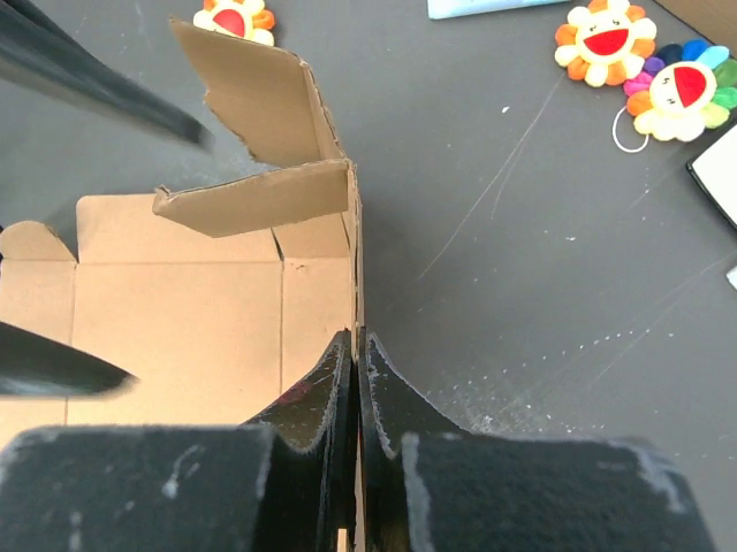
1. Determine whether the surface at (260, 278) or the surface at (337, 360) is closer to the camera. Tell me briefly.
The surface at (337, 360), by the look of it.
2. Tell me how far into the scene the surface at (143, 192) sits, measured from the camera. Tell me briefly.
It's 38.6 cm away.
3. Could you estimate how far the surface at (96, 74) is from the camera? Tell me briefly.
Maybe 10.0 cm.
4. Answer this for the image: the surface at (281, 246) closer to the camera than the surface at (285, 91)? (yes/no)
no
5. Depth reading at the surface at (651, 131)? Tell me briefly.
The surface at (651, 131) sits about 32.9 cm away.
